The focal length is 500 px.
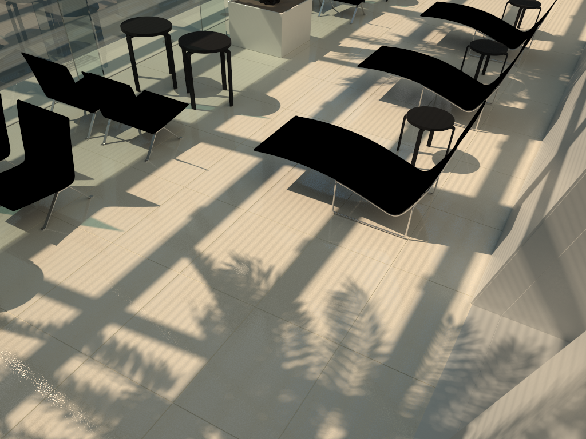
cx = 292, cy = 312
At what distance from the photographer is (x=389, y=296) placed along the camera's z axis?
14.8 ft

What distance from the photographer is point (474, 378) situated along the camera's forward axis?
393cm

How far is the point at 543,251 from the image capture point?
3811 mm

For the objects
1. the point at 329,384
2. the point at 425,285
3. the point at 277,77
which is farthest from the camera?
the point at 277,77

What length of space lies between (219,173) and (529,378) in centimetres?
453

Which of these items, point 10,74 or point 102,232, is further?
point 10,74

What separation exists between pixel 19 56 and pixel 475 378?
20.9 feet

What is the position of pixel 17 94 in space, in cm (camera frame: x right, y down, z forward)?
(-344, -272, 623)

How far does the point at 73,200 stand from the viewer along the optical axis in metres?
5.30

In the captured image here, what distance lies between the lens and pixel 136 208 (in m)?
5.24

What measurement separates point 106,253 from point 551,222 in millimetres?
3828

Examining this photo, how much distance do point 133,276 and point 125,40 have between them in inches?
187

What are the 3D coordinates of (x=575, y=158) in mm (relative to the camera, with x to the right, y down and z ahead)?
(2161, -1177, 3819)

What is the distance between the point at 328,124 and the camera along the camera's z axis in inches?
223

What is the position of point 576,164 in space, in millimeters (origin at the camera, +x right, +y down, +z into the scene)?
(2078, -1085, 3657)

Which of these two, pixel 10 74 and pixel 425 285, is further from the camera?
pixel 10 74

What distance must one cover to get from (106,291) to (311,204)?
232cm

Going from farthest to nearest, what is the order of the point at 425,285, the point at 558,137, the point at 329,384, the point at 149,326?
1. the point at 558,137
2. the point at 425,285
3. the point at 149,326
4. the point at 329,384

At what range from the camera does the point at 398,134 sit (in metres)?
6.54

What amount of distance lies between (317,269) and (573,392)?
3.23 m

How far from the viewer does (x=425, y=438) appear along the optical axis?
11.7 ft

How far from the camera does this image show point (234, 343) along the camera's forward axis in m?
4.07

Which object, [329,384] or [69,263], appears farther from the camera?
[69,263]
